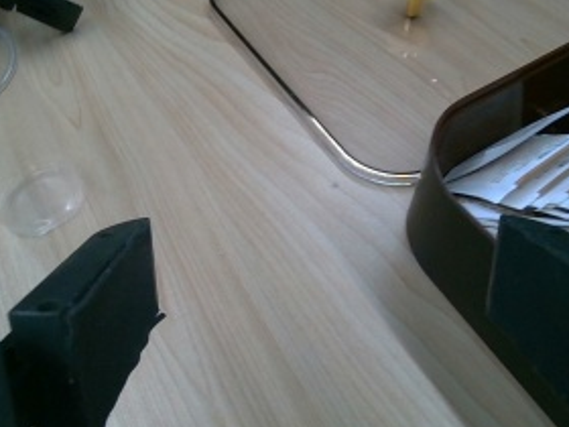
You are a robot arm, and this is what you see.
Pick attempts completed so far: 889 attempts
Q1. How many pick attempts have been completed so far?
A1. 889 attempts

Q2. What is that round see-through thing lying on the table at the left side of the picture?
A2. A small clear plastic lid or dish

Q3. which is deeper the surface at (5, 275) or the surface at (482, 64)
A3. surface at (482, 64)

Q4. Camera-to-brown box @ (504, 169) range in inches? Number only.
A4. 8.2

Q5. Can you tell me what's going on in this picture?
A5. Dark gripper fingers reach over a light wood-grain tabletop with a dark brown container of papers, a small clear round object and a metal-edged board or tray.

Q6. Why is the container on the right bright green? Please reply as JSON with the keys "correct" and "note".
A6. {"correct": false, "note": "The container on the right is dark brown, not bright green."}

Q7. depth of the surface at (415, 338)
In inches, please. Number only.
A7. 8.1

